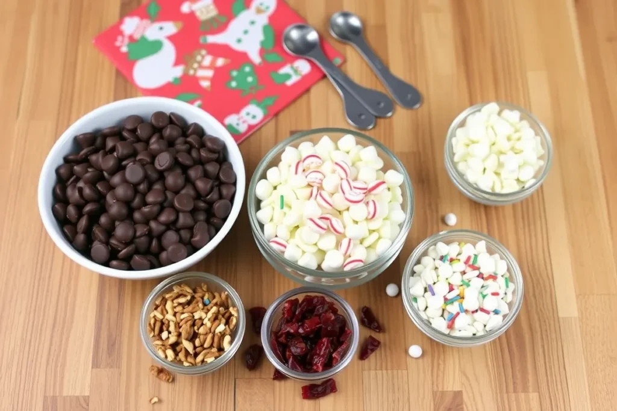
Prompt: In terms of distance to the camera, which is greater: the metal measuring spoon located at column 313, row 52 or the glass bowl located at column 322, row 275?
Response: the metal measuring spoon

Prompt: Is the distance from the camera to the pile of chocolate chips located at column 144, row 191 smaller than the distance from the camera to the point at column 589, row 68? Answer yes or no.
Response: yes

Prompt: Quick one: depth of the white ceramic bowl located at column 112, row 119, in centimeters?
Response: 63.8 cm

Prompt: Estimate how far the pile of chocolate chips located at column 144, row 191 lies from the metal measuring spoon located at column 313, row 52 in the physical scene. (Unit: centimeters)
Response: 18.2 cm

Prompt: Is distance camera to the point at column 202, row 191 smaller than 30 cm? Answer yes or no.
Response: no

